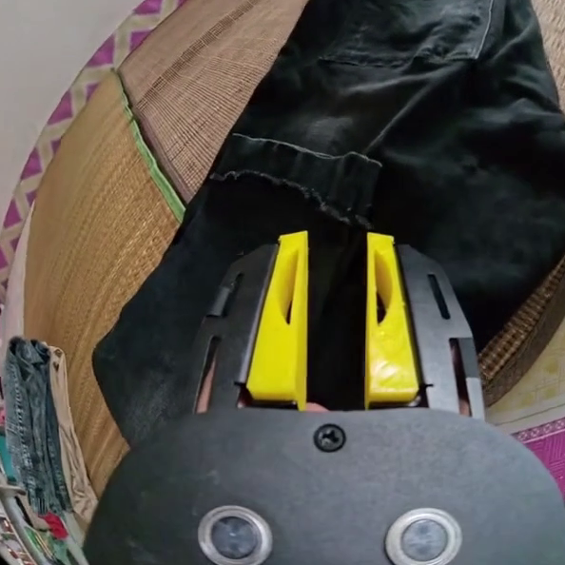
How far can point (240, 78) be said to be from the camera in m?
0.446

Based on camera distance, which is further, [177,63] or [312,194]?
[177,63]

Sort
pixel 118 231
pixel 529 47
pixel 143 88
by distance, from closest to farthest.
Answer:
pixel 529 47 < pixel 118 231 < pixel 143 88

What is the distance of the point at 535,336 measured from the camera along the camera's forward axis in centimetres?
16.4

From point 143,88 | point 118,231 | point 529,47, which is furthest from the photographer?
point 143,88

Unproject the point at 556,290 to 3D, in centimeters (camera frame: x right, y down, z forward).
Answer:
(23.7, 2.0, 15.7)

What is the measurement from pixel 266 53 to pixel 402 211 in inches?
18.90

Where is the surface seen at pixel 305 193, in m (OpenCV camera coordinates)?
(0.023, -0.091, 0.267)

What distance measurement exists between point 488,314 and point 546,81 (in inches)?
11.83

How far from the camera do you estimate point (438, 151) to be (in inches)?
8.16

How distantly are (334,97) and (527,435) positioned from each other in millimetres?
431

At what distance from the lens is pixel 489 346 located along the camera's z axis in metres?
0.185

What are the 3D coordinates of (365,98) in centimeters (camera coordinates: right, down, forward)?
(9.1, -21.4, 25.6)

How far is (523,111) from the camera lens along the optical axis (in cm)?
15.6

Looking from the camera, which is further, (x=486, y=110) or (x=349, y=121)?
(x=349, y=121)

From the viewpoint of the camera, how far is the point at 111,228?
543 mm

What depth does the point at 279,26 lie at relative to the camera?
1.467ft

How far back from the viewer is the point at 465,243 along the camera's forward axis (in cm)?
18.5

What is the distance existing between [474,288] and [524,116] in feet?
0.607

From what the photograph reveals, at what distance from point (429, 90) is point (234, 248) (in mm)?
287

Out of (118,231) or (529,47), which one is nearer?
(529,47)

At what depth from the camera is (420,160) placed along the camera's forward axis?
214mm

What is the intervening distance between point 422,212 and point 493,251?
7.2 centimetres
